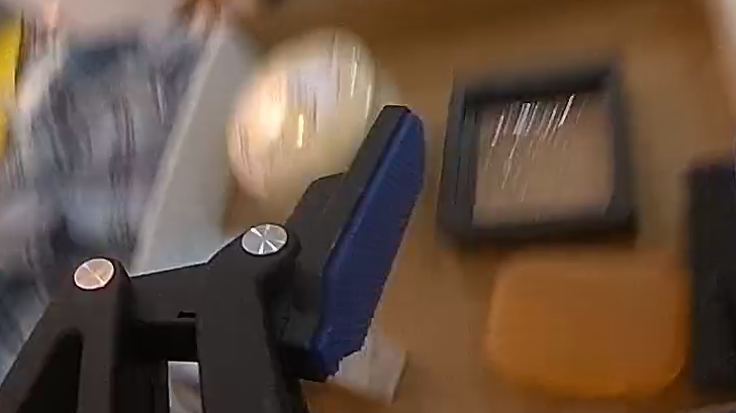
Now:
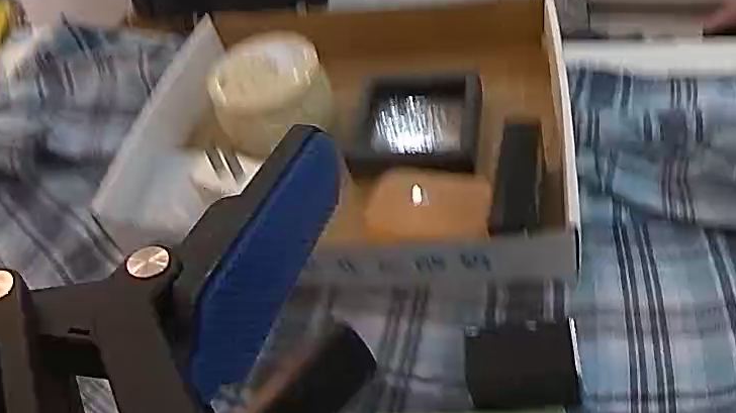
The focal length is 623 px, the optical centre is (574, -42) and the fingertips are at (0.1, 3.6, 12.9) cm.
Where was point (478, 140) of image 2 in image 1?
[636, 180]
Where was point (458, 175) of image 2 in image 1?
[615, 252]
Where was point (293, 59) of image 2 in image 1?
[338, 85]
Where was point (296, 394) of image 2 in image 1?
out of view
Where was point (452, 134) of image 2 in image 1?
[594, 167]
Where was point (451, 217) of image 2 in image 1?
[618, 347]
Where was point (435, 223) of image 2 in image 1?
[596, 362]
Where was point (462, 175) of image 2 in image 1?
[621, 251]
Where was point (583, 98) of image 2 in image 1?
out of view
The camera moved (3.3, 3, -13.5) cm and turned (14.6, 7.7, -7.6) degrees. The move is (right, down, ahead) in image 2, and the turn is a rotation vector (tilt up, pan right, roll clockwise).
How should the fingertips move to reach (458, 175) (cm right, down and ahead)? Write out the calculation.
Match in image 1: (615, 252)
Lens distortion: significant, but it mostly cancels in the depth
With the camera's turn undone = (615, 252) rotated by (-14.6, -7.7, 7.6) degrees = (472, 478)
Disparity in y = 478 - 175 = 303 px
Pixels from centre = 478 - (-42) = 520 px
Depth = (focal length × move down - pixels from centre × move ahead) / disparity = (623 × 3 - 520 × (-13.5)) / 303 = (1869 - (-7020)) / 303 = 8889 / 303 = 29.3 cm
Right of the camera ≈ -5.8 cm
Down from the camera ≈ 10.8 cm
From the fingertips = (right, down, depth) - fingertips = (-5.8, 10.8, 29.3) - (0.1, 3.6, 12.9) = (-5.9, 7.2, 16.4) cm
Between the fingers? no
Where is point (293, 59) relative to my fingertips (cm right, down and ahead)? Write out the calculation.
Match in image 1: (338, 85)
Lens distortion: significant, but it mostly cancels in the depth
With the camera's turn undone = (338, 85) rotated by (-14.6, -7.7, 7.6) degrees = (181, 234)
Disparity in y = 234 - 59 = 175 px
Pixels from centre = 234 - (-42) = 276 px
Depth = (focal length × move down - pixels from centre × move ahead) / disparity = (623 × 3 - 276 × (-13.5)) / 175 = (1869 - (-3726)) / 175 = 5595 / 175 = 32.0 cm
Right of the camera ≈ -15.7 cm
Down from the camera ≈ 5.6 cm
From the fingertips = (right, down, depth) - fingertips = (-15.7, 5.6, 32.0) - (0.1, 3.6, 12.9) = (-15.8, 2.0, 19.1) cm
Between the fingers? no
